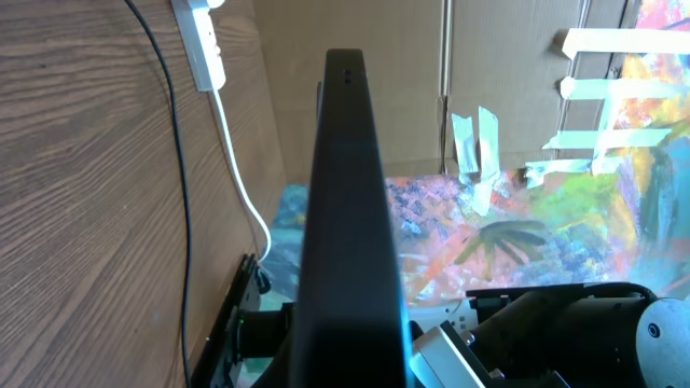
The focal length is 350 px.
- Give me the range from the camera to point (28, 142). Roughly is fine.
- About 23 centimetres.
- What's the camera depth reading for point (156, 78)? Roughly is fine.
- Maybe 39 centimetres.
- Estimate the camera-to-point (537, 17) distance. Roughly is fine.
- It's roughly 81 centimetres from the lens.
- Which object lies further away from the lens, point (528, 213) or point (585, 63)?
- Point (528, 213) is deeper.
